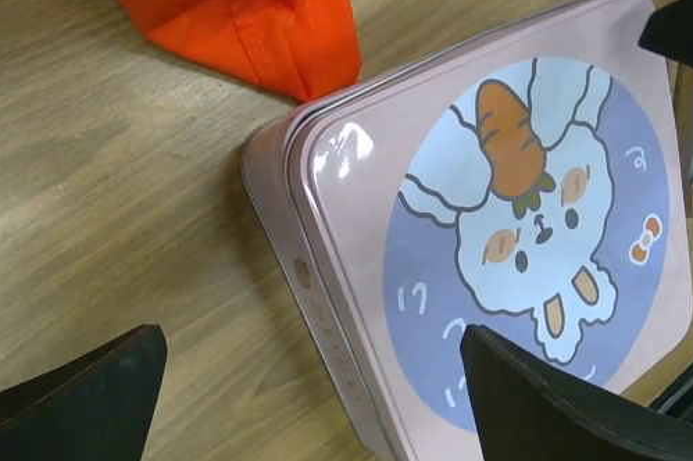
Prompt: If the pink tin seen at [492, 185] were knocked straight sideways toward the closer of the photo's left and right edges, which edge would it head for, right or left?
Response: right

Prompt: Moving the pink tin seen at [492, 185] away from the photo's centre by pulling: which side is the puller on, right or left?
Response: right

